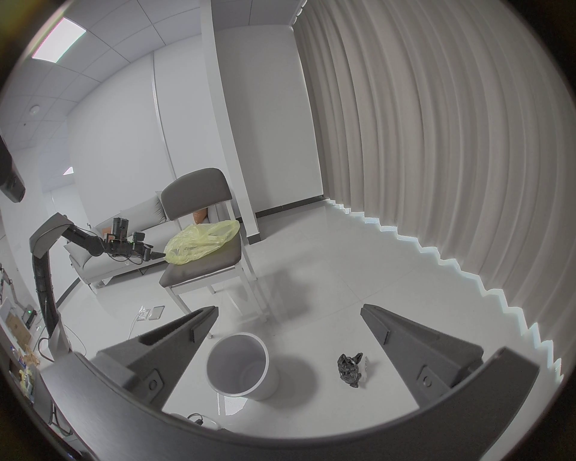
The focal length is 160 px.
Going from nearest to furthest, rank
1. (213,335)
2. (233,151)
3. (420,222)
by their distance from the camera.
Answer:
1. (213,335)
2. (420,222)
3. (233,151)

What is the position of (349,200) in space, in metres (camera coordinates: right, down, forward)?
(0.747, -0.366, 1.791)

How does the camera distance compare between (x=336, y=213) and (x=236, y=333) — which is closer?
(x=236, y=333)

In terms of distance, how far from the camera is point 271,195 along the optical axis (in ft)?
7.19

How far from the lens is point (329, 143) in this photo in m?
1.75

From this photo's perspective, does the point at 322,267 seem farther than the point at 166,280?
Yes

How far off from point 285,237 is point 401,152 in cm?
127.0

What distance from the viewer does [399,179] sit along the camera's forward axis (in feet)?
3.44

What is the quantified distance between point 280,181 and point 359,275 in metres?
1.68

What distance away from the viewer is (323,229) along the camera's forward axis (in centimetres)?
158.0

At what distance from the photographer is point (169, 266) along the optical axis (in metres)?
0.60

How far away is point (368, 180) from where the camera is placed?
4.458 feet

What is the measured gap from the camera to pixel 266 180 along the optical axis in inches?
82.62

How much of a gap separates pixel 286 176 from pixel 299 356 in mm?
2061

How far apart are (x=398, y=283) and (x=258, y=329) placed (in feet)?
2.76

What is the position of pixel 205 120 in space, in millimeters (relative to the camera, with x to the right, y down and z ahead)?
(-1056, -1409, 1586)

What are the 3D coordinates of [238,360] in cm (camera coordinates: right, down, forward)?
(-20.5, 53.7, 51.4)

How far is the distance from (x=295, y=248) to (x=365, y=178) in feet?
3.14

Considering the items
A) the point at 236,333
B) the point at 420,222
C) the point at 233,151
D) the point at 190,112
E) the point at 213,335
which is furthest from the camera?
the point at 190,112

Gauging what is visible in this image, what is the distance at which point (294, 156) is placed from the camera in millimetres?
2069

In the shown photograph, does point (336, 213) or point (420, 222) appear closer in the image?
point (420, 222)

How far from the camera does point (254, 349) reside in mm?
509

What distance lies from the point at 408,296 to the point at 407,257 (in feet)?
1.18
